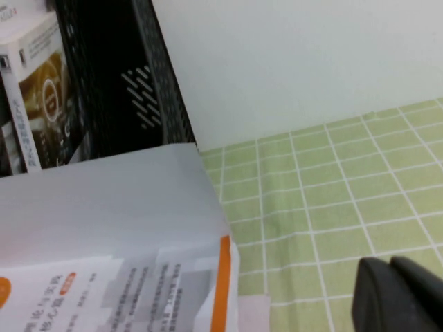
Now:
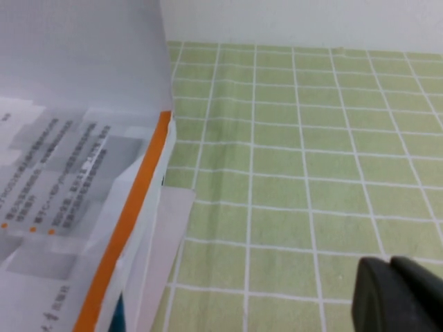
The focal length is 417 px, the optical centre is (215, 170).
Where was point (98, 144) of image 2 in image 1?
[174, 284]
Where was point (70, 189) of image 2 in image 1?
out of view
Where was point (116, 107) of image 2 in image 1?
[181, 244]
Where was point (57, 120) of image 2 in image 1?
[135, 269]
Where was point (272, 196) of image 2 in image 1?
[345, 281]
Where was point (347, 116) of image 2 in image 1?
[397, 179]
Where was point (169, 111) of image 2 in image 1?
[227, 236]
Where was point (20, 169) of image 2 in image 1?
[114, 326]
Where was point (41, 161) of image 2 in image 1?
[129, 314]
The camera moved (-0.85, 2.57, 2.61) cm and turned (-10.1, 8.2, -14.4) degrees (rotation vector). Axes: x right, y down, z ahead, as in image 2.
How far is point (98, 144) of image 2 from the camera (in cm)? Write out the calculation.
In image 1: (174, 284)
Lens distortion: small
Corrected for the turn = (174, 284) rotated by (10.1, -8.2, 14.4) degrees = (97, 190)
Disparity in y = 190 - 144 = 46 px
Pixels from centre = 190 - 170 = 20 px
Depth = (focal length · move down - pixels from centre · move ahead) / disparity = (417 · 2.57 - 20 · 2.61) / 46 = (1071.69 - 52.2) / 46 = 1019.49 / 46 = 22.2 cm
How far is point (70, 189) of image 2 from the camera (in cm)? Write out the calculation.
In image 1: out of view, so can't triangulate
Depth by eye ≈ 20.0 cm
